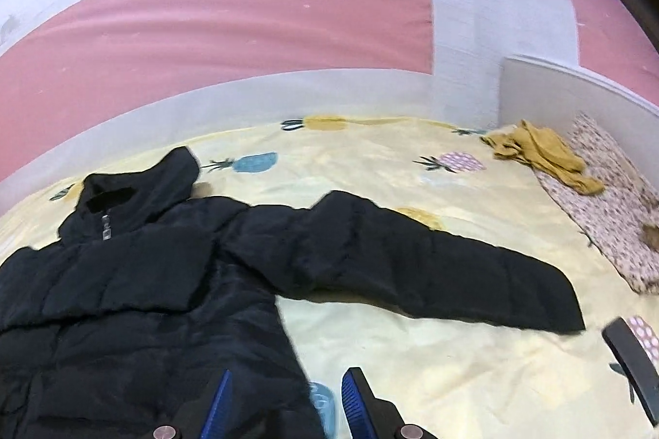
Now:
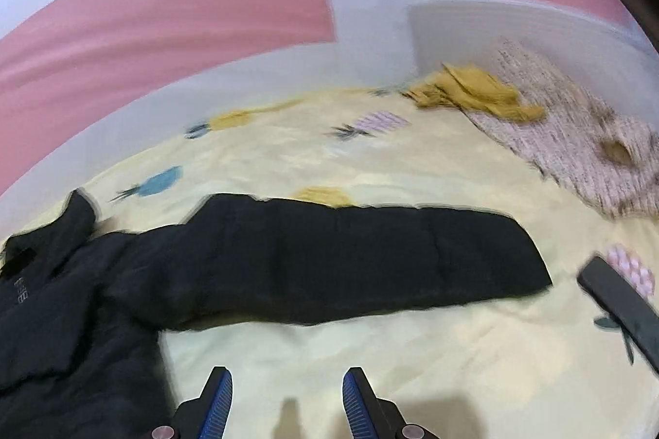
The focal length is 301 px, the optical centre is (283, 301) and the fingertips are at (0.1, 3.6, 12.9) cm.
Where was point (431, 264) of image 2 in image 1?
[504, 293]
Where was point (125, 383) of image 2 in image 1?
[253, 332]
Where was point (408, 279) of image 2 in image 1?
[488, 299]
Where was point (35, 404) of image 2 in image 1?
[133, 336]
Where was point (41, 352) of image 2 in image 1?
[148, 287]
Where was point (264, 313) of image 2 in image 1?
[379, 300]
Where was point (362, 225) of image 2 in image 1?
[454, 249]
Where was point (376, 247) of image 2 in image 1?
[467, 269]
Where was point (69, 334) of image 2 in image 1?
[188, 277]
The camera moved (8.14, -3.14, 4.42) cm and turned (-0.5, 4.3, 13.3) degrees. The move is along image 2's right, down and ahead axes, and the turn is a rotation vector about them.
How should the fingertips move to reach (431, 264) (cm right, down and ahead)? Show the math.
Match in image 1: (504, 293)
Lens distortion: too large to triangulate
Estimated depth ≈ 22.6 cm
Right of the camera ≈ 12.2 cm
Down from the camera ≈ -3.0 cm
From the fingertips = (right, down, depth) − fingertips = (12.2, -3.0, 22.6) − (0.1, 3.6, 12.9) = (12.1, -6.6, 9.7) cm
Would closing now pinch that exact spot? no
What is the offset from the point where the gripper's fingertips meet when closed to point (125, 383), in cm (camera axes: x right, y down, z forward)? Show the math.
Match in image 1: (253, 332)
Lens distortion: too large to triangulate
Estimated depth ≈ 19.5 cm
Right of the camera ≈ -11.7 cm
Down from the camera ≈ 6.0 cm
From the fingertips = (right, down, depth) − fingertips = (-11.7, 6.0, 19.5) − (0.1, 3.6, 12.9) = (-11.8, 2.4, 6.6) cm
Would closing now pinch that exact spot? no
